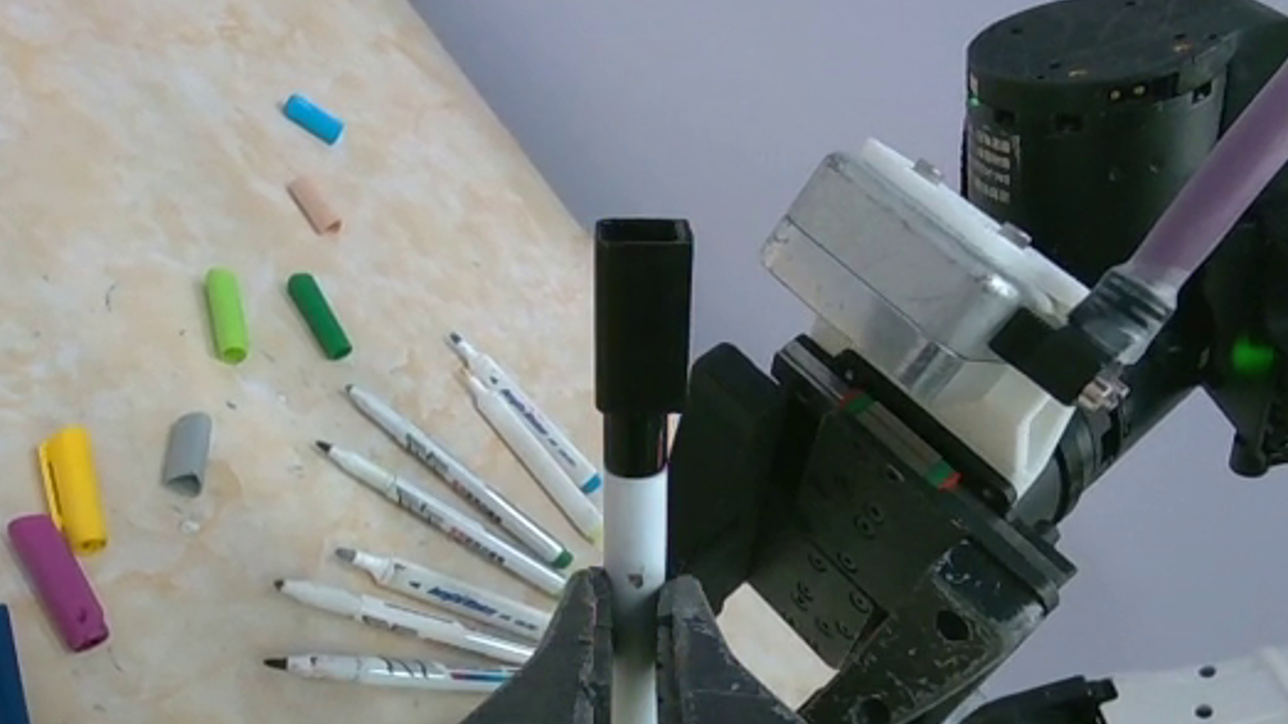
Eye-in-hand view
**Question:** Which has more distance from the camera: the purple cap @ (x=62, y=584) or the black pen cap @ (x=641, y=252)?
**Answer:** The purple cap

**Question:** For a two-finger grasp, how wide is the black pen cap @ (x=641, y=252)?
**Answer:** 1.2cm

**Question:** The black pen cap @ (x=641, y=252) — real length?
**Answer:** 2.5cm

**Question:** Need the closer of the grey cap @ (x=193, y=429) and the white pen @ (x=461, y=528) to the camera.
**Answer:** The grey cap

